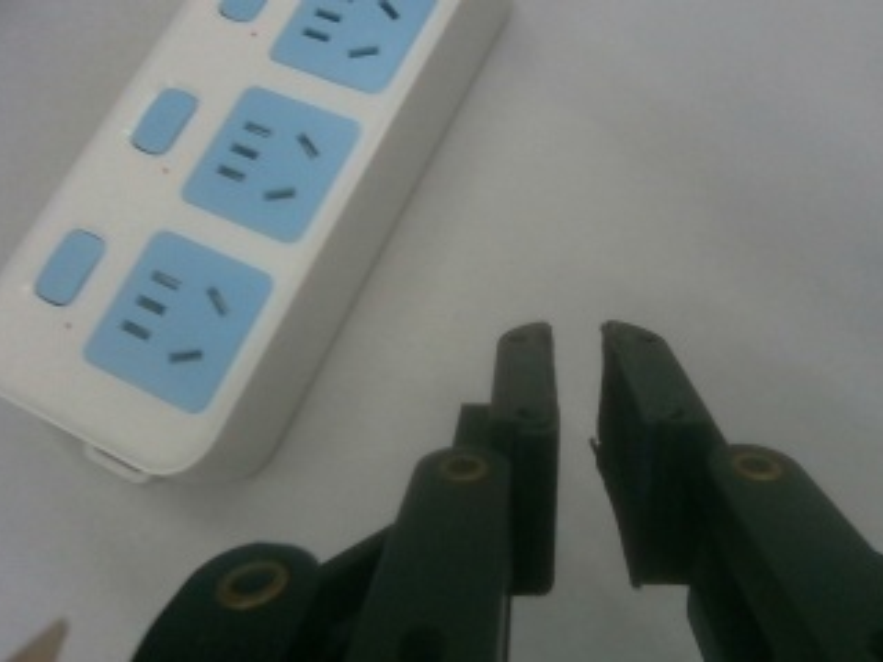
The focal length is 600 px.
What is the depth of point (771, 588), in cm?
5.4
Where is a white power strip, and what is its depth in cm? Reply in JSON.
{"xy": [153, 326], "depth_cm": 13.3}
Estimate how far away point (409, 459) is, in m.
0.150
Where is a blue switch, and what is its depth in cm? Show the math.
Pixel: (78, 252)
Endpoints: (48, 302), (89, 233)
Size in pixels = sqrt((89 - 48)^2 + (302 - 233)^2) = 80 px
True size: about 1.8 cm
Depth = focal length * true size / size in pixels = 600 * 1.8 / 80 = 13.5 cm
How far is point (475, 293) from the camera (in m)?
0.160
